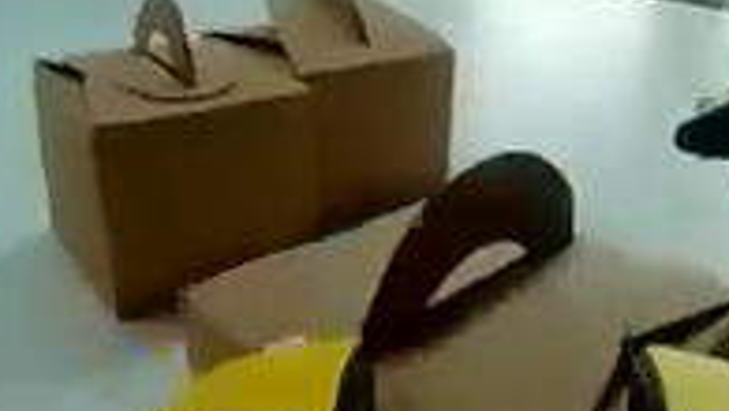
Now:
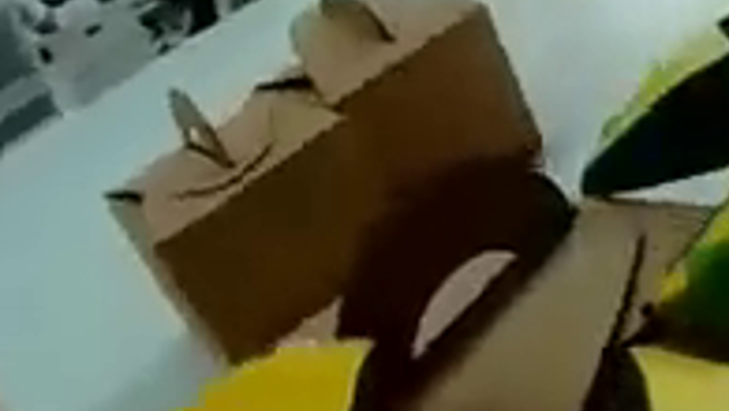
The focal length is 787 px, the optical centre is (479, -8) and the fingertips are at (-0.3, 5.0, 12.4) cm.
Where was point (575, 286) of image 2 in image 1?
[570, 300]
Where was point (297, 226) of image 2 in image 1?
[223, 179]
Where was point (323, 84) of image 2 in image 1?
[294, 53]
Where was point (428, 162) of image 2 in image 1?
[355, 173]
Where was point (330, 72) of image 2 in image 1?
[303, 46]
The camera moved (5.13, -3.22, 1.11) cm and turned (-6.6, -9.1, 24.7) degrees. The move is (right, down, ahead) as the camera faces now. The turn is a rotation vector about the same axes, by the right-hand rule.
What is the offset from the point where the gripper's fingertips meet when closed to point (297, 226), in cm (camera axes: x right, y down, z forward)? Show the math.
Match in image 1: (223, 179)
Lens distortion: large, but it mostly cancels out here
Corrected for the turn = (223, 179) rotated by (6.6, 9.1, -24.7) degrees = (433, 142)
Parallax in x = 433 - 297 = 136 px
Pixels from centre = 433 - 479 = -46 px
Depth = (focal length * move right - pixels from centre * move ahead) / parallax = (787 * 5.13 - (-46) * 1.11) / 136 = (4037.31 - (-51.06)) / 136 = 4088.37 / 136 = 30.1 cm
Right of the camera: about -7.3 cm
Down from the camera: about 9.4 cm
From the fingertips = (right, down, depth) - fingertips = (-7.3, 9.4, 30.1) - (-0.3, 5.0, 12.4) = (-7.0, 4.4, 17.7) cm
If I closed now, would that point be between the fingertips? no
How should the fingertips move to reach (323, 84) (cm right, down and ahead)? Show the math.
Match in image 1: (294, 53)
Lens distortion: small
Corrected for the turn = (294, 53) rotated by (6.6, 9.1, -24.7) degrees = (441, 8)
Parallax in x = 441 - 323 = 118 px
Pixels from centre = 441 - 479 = -38 px
Depth = (focal length * move right - pixels from centre * move ahead) / parallax = (787 * 5.13 - (-38) * 1.11) / 118 = (4037.31 - (-42.18)) / 118 = 4079.49 / 118 = 34.6 cm
Right of the camera: about -7.0 cm
Down from the camera: about 4.1 cm
From the fingertips = (right, down, depth) - fingertips = (-7.0, 4.1, 34.6) - (-0.3, 5.0, 12.4) = (-6.7, -0.9, 22.2) cm
If I closed now, would that point be between the fingertips? no
